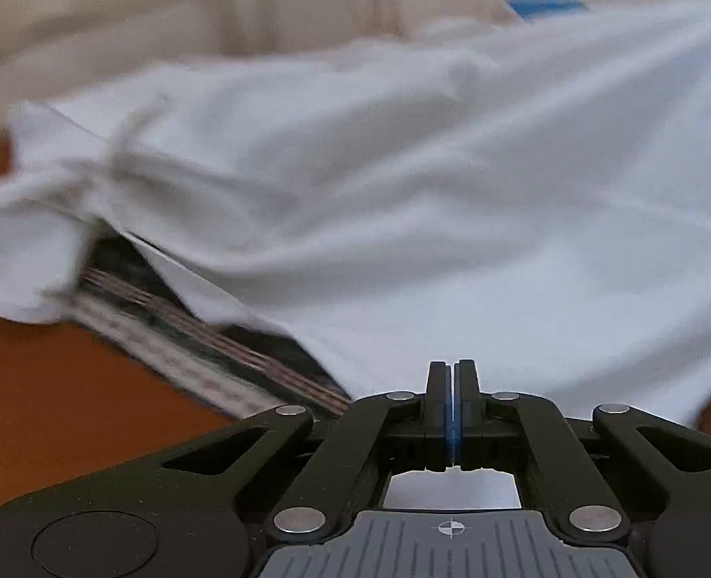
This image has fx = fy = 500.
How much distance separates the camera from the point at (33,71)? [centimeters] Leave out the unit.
48.6
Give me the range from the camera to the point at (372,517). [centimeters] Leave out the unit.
6.3
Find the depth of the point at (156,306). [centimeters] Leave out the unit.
39.1
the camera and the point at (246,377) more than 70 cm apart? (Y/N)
N
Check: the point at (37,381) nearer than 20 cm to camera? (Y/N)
N
